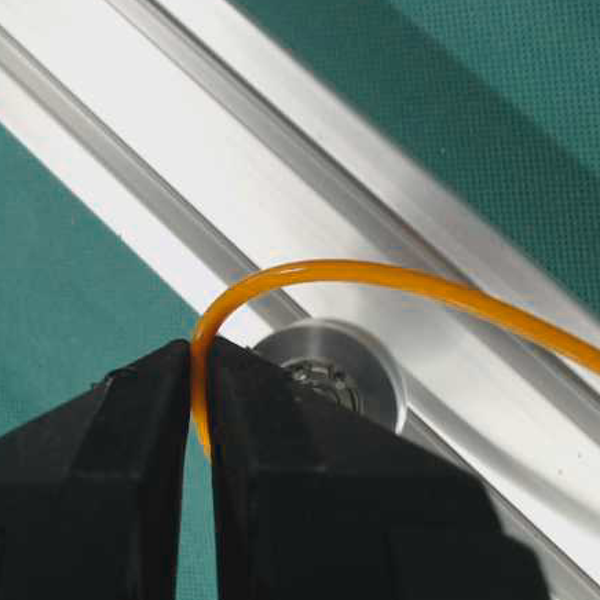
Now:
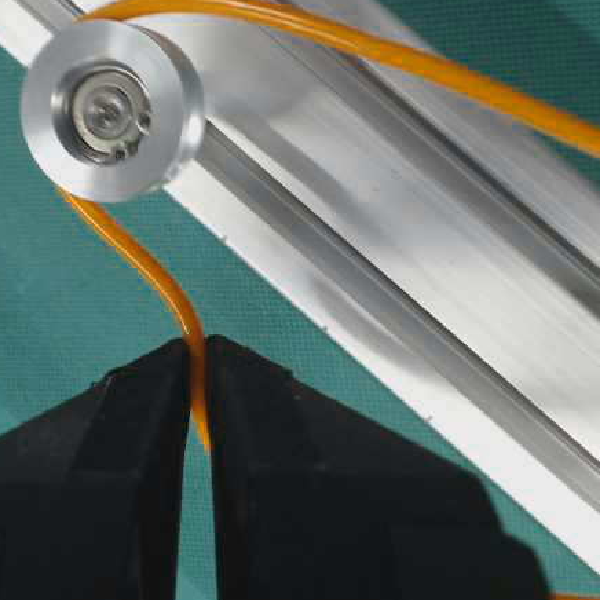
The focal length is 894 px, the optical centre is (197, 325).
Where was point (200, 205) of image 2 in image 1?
hidden
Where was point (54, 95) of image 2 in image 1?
hidden
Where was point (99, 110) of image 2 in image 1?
hidden
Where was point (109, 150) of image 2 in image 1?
hidden
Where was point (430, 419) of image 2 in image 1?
out of view
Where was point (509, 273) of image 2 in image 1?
out of view
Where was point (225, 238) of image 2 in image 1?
hidden
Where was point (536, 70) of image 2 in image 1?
out of view
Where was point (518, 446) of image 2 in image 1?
out of view
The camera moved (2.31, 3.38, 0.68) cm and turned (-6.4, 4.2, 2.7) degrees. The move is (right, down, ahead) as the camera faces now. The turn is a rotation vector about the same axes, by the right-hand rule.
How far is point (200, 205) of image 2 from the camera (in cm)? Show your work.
In image 1: hidden, so can't triangulate
Depth: about 19.7 cm
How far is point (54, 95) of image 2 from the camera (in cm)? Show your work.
In image 1: hidden, so can't triangulate
Depth: about 15.9 cm
